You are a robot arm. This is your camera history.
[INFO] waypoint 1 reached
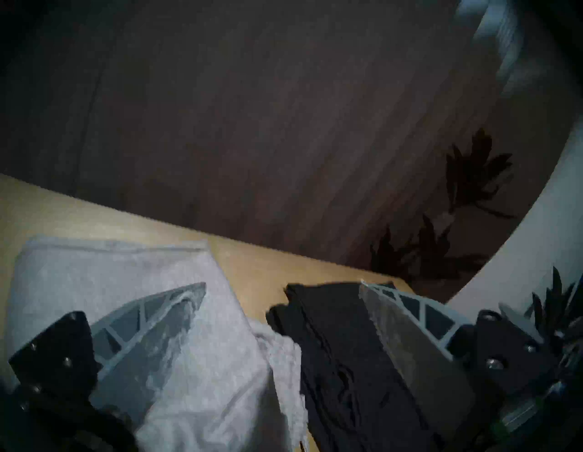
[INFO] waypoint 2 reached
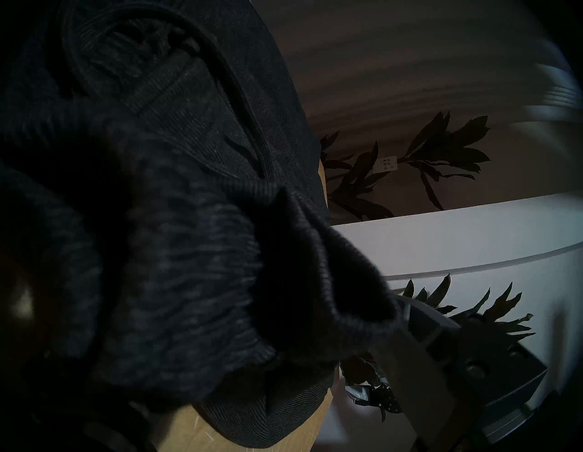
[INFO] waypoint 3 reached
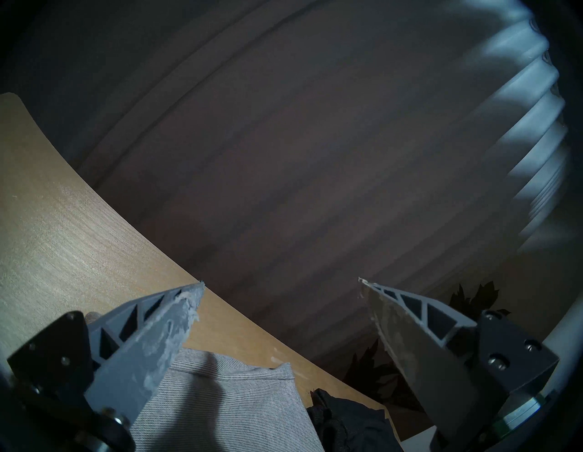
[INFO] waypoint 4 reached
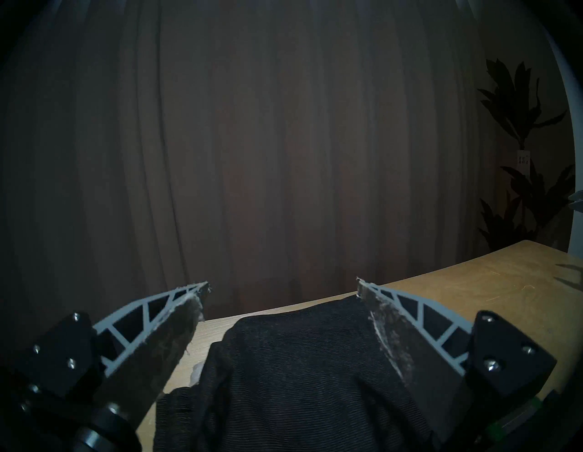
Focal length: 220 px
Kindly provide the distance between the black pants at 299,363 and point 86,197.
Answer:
36.7 in.
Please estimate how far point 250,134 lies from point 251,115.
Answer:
2.8 in.
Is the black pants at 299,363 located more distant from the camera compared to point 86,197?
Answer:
Nope.
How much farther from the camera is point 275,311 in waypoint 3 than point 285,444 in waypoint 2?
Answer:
34.4 in.
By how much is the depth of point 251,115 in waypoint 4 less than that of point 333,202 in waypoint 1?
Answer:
13.1 in.
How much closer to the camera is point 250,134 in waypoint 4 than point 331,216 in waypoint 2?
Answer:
16.5 in.
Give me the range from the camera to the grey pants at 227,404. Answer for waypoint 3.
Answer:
5.2 in.
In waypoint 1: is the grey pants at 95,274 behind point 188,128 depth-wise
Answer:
Nope.
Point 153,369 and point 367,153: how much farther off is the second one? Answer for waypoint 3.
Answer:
28.0 in.
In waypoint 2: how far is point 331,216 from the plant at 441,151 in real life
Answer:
25.4 in.
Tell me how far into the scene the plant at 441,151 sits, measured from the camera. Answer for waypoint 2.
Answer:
39.5 in.
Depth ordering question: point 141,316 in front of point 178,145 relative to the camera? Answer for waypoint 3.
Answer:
Yep.
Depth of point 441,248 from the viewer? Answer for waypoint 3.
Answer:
42.5 in.
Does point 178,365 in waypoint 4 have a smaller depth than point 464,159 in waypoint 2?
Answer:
Yep.
